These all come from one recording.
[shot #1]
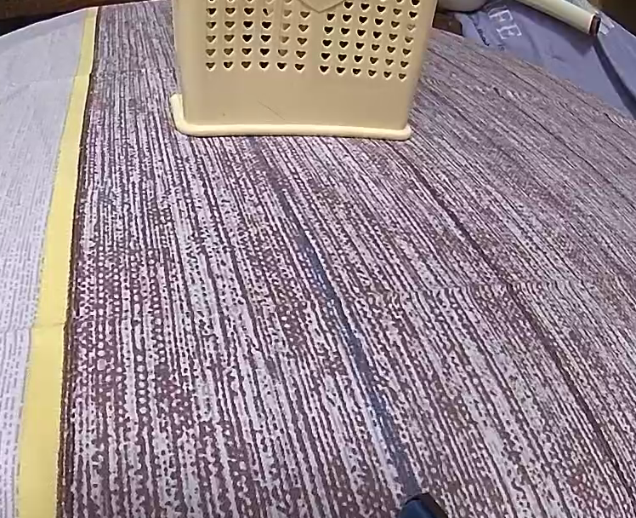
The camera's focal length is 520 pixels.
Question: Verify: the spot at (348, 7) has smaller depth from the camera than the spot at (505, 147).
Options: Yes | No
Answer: Yes

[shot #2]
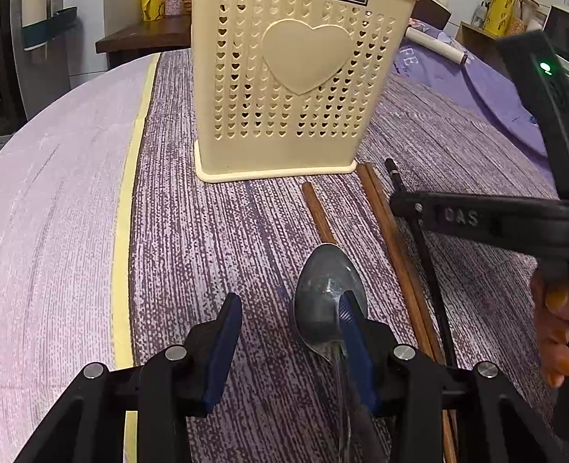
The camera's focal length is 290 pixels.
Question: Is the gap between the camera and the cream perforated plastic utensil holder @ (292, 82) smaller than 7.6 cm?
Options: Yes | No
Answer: No

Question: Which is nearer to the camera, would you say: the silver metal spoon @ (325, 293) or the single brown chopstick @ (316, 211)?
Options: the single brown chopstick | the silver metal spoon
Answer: the silver metal spoon

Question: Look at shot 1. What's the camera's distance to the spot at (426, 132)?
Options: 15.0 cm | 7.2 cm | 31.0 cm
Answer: 31.0 cm

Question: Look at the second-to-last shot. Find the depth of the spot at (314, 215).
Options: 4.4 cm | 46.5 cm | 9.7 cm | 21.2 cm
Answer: 21.2 cm

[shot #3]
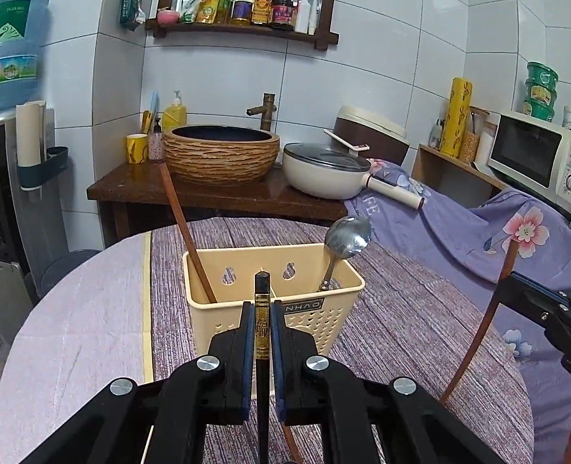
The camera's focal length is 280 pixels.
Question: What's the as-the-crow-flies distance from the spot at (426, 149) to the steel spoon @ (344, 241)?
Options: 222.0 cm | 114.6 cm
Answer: 114.6 cm

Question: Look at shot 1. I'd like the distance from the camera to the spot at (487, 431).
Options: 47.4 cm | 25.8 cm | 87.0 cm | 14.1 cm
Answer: 14.1 cm

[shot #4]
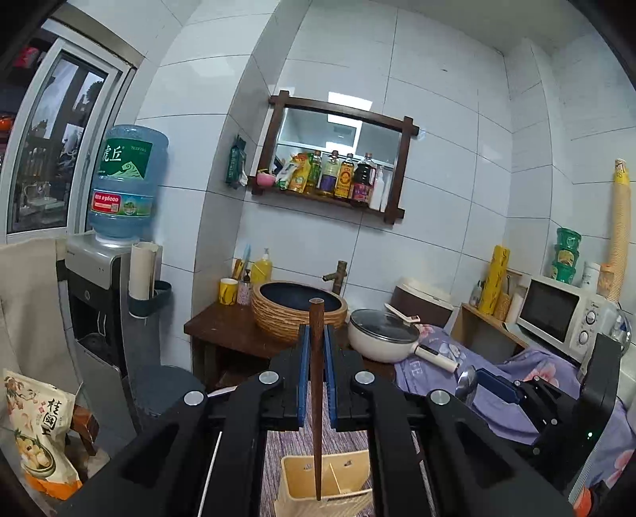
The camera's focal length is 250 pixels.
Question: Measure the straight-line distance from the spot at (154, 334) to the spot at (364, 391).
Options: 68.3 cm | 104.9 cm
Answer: 104.9 cm

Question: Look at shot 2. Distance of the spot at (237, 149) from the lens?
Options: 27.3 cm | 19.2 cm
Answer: 19.2 cm

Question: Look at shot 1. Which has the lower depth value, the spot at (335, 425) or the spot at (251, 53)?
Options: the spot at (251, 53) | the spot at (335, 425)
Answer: the spot at (335, 425)

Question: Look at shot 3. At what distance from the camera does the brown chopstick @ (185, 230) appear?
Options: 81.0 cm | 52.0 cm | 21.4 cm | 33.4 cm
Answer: 21.4 cm

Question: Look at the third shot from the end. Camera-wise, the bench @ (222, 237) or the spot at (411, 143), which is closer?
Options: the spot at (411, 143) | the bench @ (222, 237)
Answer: the bench @ (222, 237)

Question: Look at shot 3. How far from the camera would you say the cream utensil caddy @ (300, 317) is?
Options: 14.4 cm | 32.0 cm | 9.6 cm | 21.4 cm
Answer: 21.4 cm

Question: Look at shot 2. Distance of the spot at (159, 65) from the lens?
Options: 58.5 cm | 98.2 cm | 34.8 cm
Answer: 34.8 cm

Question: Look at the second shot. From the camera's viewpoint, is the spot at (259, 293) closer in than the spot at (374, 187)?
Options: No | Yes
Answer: Yes

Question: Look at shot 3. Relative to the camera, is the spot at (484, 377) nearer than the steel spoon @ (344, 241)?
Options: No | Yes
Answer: No

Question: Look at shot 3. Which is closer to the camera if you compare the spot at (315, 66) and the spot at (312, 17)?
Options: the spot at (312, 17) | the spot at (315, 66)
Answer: the spot at (312, 17)

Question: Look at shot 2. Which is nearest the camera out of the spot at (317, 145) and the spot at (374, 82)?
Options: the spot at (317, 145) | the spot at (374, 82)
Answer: the spot at (374, 82)

